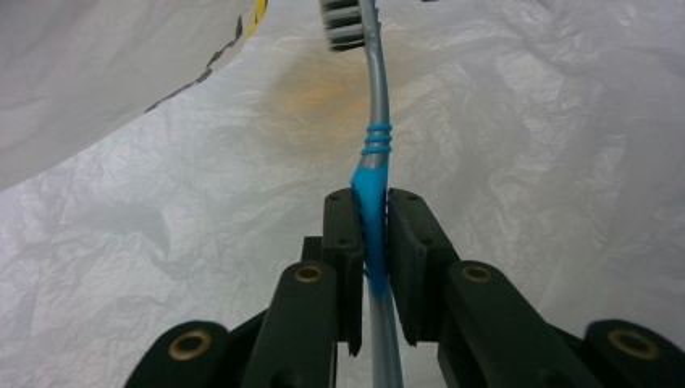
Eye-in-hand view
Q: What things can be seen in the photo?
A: A toothbrush held in a black gripper, above a crinkled, whitish plastic-looking surface.
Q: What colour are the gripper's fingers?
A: Black.
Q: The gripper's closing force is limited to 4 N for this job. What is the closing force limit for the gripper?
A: The closing force limit is 4 N.
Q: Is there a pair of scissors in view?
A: No, there are no scissors in view.
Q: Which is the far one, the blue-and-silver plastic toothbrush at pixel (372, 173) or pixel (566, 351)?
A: blue-and-silver plastic toothbrush at pixel (372, 173)
